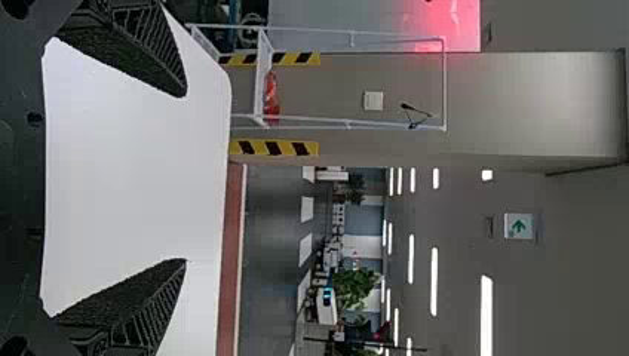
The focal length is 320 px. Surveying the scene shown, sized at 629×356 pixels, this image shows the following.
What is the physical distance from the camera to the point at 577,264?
2.316 meters

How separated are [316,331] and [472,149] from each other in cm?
605.7

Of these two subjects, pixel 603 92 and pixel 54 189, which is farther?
pixel 603 92

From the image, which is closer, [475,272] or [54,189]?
[54,189]

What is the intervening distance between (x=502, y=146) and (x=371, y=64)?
3.232 ft

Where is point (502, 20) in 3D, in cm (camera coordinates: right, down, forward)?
(223.3, -186.8, 378.9)

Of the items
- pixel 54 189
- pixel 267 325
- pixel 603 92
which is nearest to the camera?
pixel 54 189

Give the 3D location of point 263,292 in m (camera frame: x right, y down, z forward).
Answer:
(-0.632, 1.433, 3.951)

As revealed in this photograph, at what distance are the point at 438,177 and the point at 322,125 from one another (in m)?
4.759

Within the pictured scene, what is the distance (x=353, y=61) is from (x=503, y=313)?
311.7 centimetres

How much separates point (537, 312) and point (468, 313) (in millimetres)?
1821

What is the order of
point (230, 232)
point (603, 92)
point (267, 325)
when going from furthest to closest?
point (267, 325) → point (230, 232) → point (603, 92)

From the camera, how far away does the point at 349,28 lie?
2.248 m

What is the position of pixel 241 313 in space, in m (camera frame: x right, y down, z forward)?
(-0.730, 1.361, 3.176)

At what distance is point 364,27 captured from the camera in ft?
7.338

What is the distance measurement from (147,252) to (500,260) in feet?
13.033

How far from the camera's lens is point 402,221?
9.732 meters

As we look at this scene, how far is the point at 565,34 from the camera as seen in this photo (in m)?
2.597

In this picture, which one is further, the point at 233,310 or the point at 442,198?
the point at 442,198

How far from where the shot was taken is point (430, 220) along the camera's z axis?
681.9 centimetres

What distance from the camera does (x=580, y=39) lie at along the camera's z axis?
241.0cm

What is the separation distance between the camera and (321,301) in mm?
7167

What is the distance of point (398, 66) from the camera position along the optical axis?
213.1 centimetres
